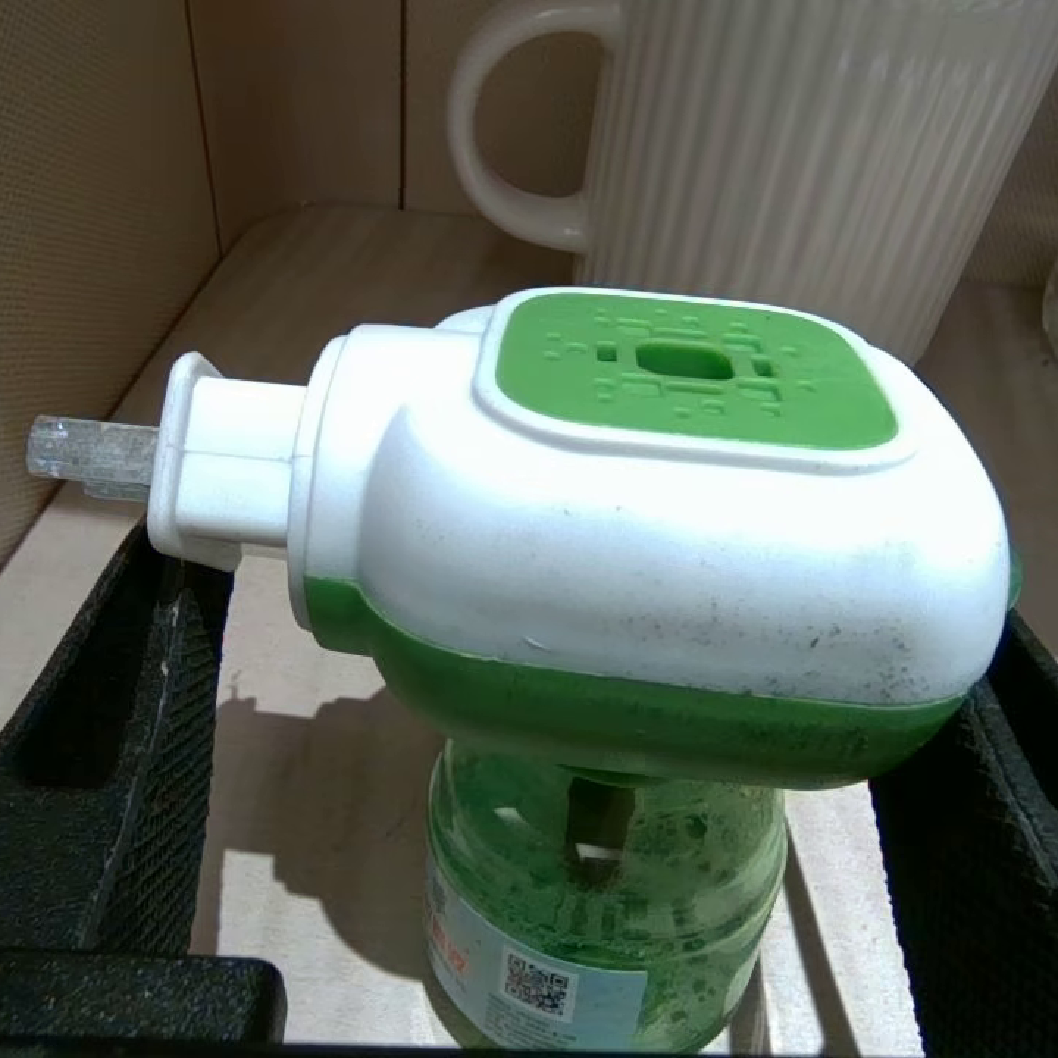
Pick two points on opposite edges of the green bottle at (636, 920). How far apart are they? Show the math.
True span ≈ 3.6 cm
Endpoints: (426, 889), (762, 939)
Span in pixels = √((762 − 426)² + (939 − 889)²) = 340 px
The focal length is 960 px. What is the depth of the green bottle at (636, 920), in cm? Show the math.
Depth = focal length × true span / span in pixels = 960 × 3.6 / 340 = 10.2 cm
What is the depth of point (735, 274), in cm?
20.1
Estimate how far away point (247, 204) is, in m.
0.275
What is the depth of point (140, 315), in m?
0.227
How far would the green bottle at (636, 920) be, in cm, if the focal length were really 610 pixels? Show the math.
Depth = focal length × true span / span in pixels = 610 × 3.6 / 340 = 6.5 cm
